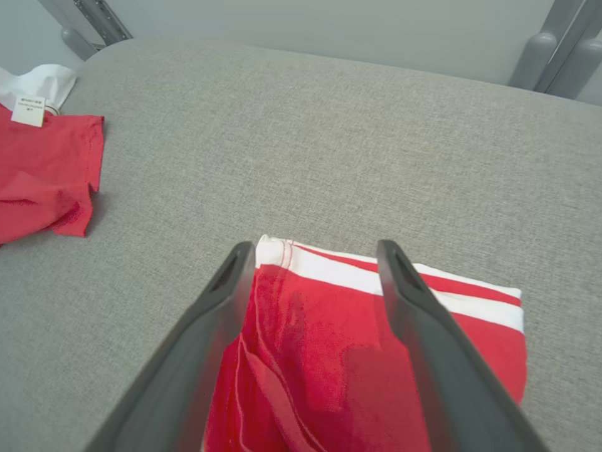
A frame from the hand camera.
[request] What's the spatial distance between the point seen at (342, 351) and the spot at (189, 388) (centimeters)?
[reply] 13.0 centimetres
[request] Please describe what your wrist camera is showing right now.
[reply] A piece of red fabric with a white band lies on a grey surface, with my dark gripper fingers reaching over it. Another red fabric item with a small white tag is at the left edge. Some grey posts or frame parts are visible along the top, against a pale background.
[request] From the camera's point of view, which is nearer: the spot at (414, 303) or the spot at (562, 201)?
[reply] The spot at (414, 303)
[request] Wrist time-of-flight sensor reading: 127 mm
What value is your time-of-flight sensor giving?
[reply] The time-of-flight sensor reads 127 mm.
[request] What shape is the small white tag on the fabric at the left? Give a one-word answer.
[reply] Rectangular
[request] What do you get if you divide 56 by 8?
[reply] 56 divided by 8 is 7.
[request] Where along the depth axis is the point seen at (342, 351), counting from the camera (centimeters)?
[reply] 17.8 centimetres
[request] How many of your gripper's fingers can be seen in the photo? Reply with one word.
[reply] Two
